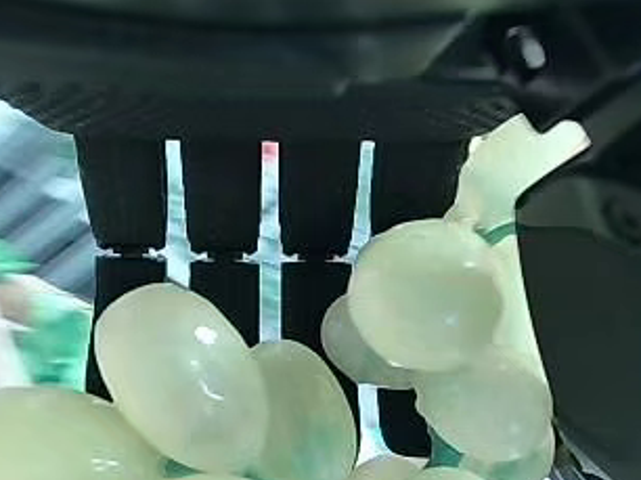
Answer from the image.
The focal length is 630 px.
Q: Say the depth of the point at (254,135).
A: about 8.1 centimetres
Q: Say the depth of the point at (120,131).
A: about 8.1 centimetres
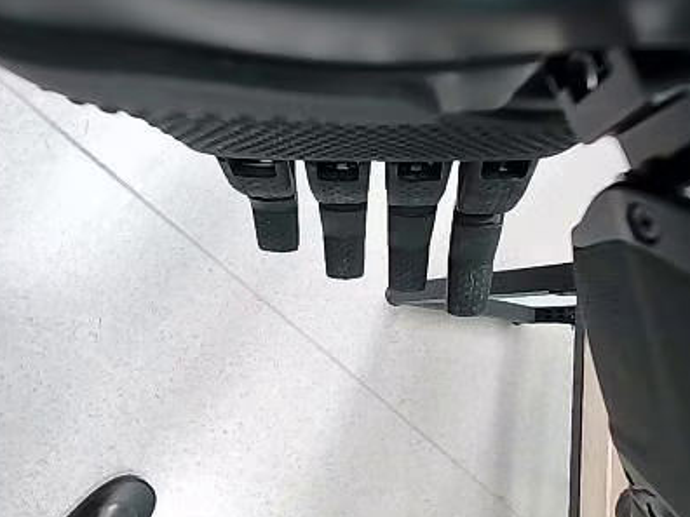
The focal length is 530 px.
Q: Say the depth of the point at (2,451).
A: about 50.7 centimetres
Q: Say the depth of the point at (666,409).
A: about 6.8 centimetres
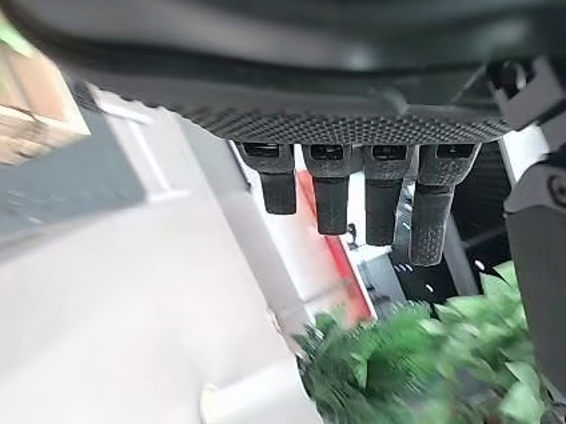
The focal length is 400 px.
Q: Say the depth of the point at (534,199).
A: about 6.3 centimetres
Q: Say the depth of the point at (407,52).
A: about 5.1 centimetres
